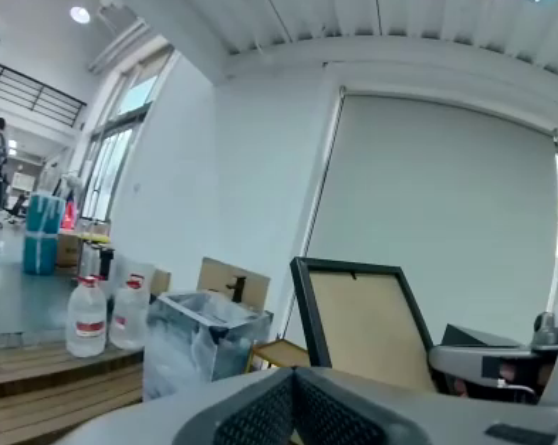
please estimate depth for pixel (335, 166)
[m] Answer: 1.529
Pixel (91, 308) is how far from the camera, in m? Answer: 1.030
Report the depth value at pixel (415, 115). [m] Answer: 1.369
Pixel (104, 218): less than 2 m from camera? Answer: No.
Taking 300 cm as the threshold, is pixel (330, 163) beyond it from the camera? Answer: No.
